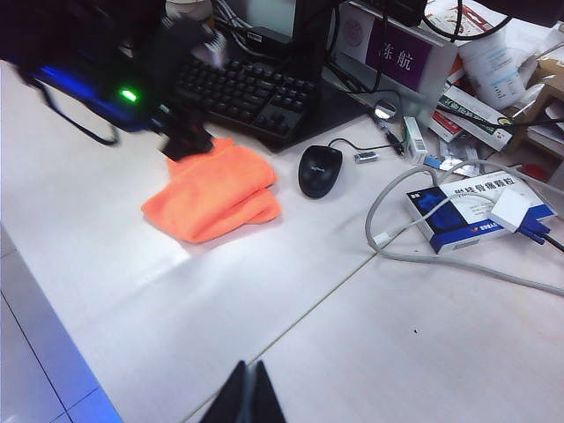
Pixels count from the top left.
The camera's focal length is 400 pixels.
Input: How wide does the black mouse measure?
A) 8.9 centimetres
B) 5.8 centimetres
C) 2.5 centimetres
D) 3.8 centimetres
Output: B) 5.8 centimetres
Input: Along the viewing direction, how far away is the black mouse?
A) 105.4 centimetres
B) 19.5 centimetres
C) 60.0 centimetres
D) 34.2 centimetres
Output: C) 60.0 centimetres
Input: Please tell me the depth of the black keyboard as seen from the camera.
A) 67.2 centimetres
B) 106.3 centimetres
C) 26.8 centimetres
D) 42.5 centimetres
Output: A) 67.2 centimetres
